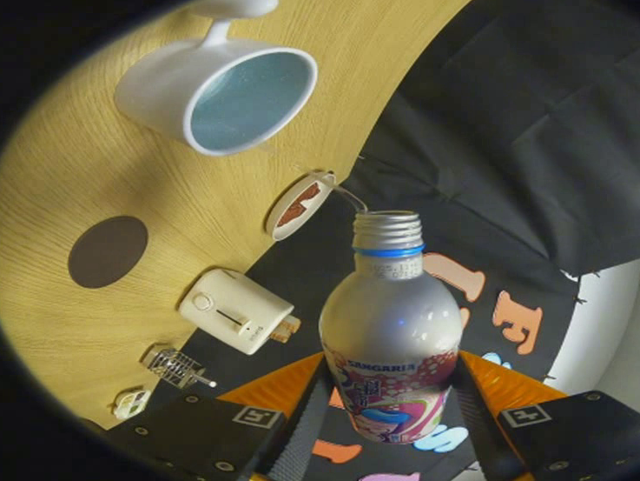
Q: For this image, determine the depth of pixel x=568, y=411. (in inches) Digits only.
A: 1.9
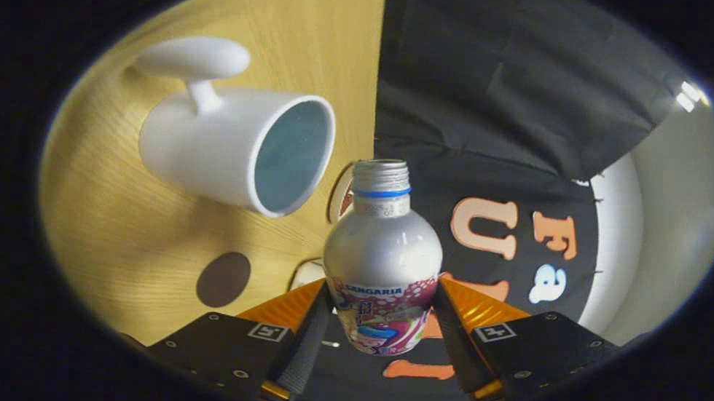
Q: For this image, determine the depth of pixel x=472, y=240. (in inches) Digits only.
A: 34.0
